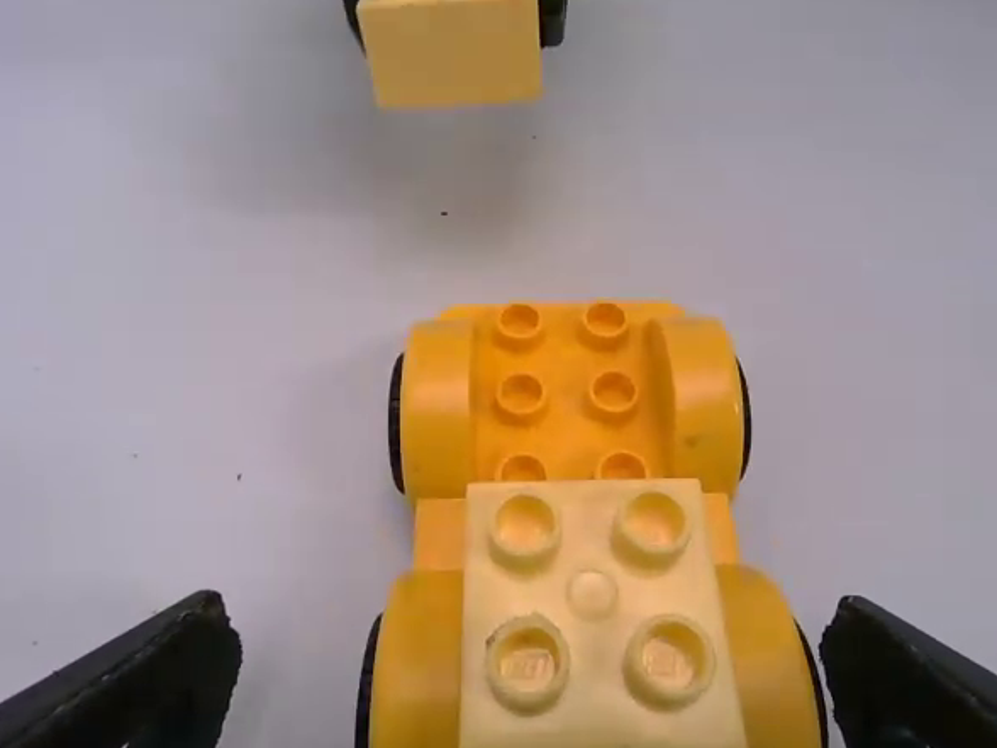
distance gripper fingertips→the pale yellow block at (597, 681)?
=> Around 0.9 in to the pale yellow block at (597, 681).
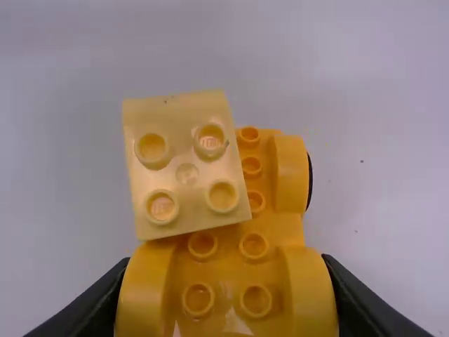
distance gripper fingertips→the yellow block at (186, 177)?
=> Around 1.5 in to the yellow block at (186, 177).
